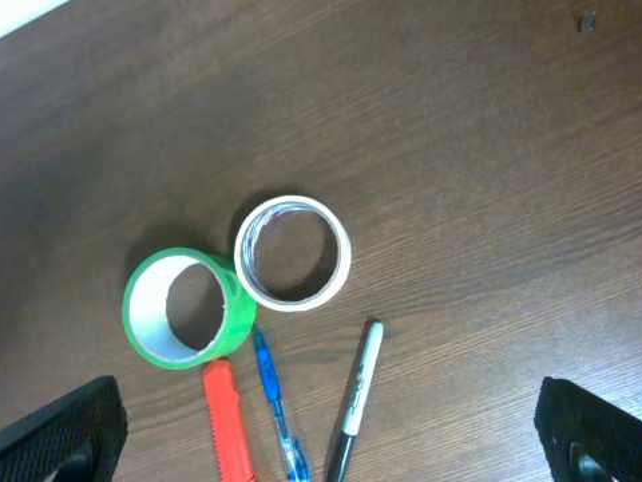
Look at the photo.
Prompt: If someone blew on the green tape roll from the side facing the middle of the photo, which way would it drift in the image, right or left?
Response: left

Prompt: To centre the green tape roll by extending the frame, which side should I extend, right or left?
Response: left

